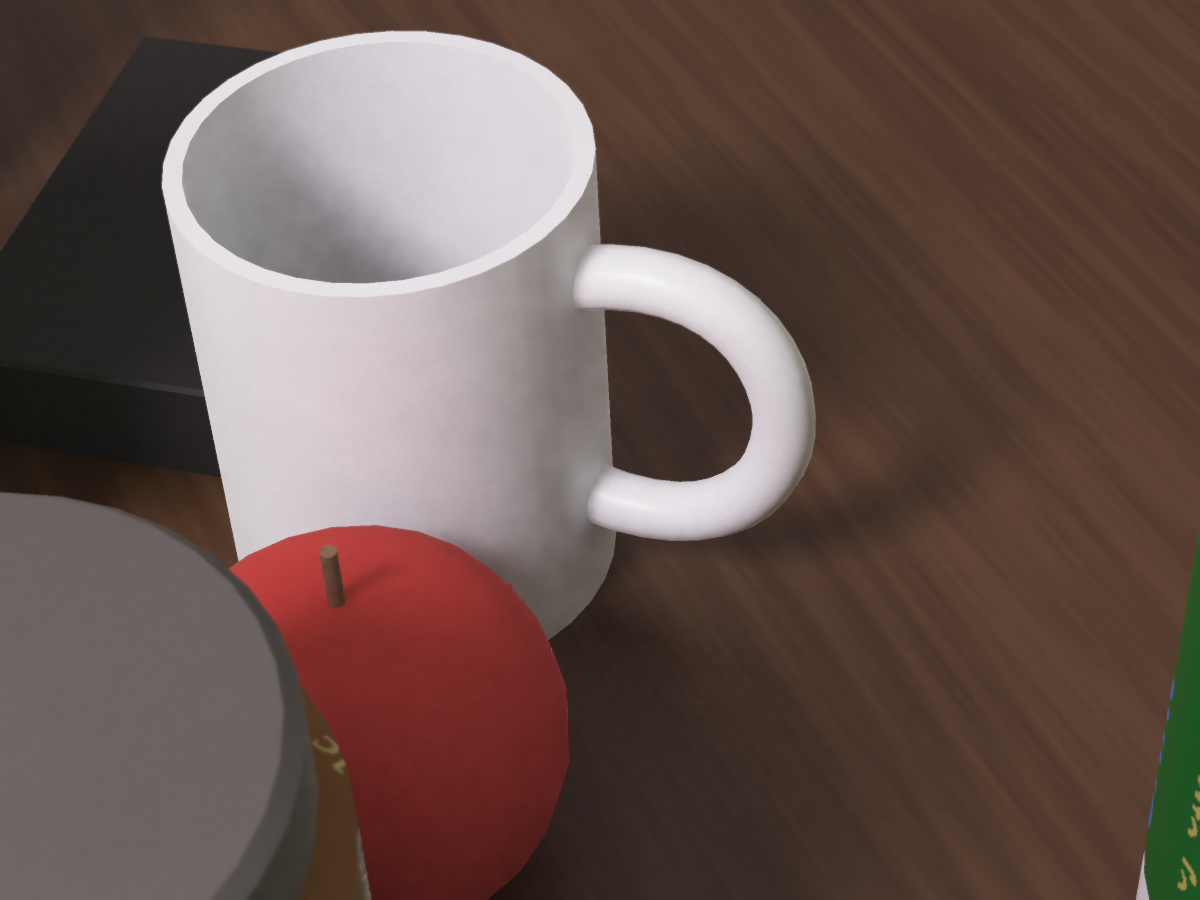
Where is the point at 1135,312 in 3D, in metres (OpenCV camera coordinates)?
(0.101, -0.026, 0.481)

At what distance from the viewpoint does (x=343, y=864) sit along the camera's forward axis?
27.1 centimetres

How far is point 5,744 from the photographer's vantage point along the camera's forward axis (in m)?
0.260

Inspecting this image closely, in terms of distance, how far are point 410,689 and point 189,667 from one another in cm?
8.6

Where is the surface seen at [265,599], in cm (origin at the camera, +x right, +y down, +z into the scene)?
(-4.7, 2.1, 36.0)

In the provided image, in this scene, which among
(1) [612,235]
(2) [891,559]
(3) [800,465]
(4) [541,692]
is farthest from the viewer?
(1) [612,235]

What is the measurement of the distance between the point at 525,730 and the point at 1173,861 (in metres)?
0.092

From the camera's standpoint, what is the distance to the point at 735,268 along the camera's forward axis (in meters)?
0.496

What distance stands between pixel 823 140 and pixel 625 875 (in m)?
0.189

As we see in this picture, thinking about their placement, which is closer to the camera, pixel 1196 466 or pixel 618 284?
pixel 618 284

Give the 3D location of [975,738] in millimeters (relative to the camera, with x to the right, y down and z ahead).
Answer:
(60, 46, 409)

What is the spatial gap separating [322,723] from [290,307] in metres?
0.099

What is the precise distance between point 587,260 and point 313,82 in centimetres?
6.0

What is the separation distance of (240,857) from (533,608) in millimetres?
174

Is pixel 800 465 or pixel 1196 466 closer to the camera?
pixel 800 465

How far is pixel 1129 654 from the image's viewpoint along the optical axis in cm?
42.0

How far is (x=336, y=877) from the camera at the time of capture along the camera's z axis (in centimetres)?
26.9

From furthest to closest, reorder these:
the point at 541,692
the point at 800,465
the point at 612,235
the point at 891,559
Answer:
the point at 612,235 > the point at 891,559 > the point at 800,465 > the point at 541,692

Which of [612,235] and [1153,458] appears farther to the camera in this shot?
[612,235]

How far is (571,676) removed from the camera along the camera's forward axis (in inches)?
16.62

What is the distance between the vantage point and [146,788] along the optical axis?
0.255 m

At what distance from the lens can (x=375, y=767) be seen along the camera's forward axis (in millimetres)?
347

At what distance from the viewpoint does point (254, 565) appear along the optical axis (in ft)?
1.211
